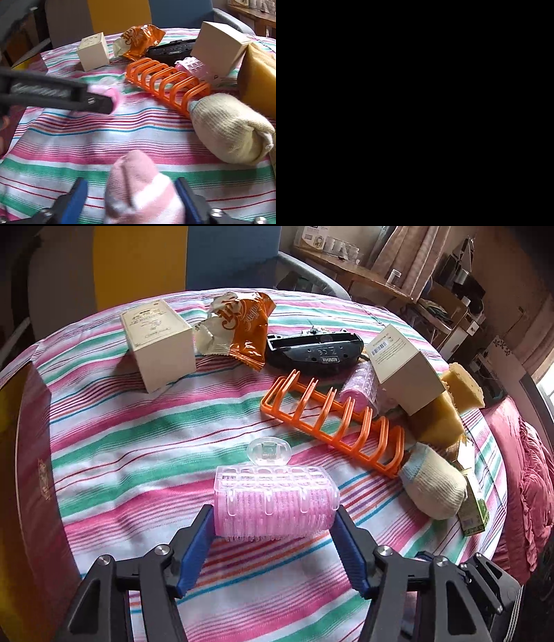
Question: How much more distant from the viewpoint is point (57, 17) than point (138, 86)? Round it.
Answer: 71 cm.

Question: Report the point-to-point distance between the pink striped sock at pixel (144, 215) and point (178, 71). Round it.
Answer: 19 cm.

Question: What's the camera's distance to the pink striped sock at pixel (144, 215)? Round it.
Answer: 7 cm.

Question: Based on this photo, what's the distance between point (176, 30) and point (57, 17)? Round it.
Answer: 97 cm.

Question: ok so point (176, 30) and point (235, 194), which one is further away from the camera in this shot
Answer: Point (176, 30).

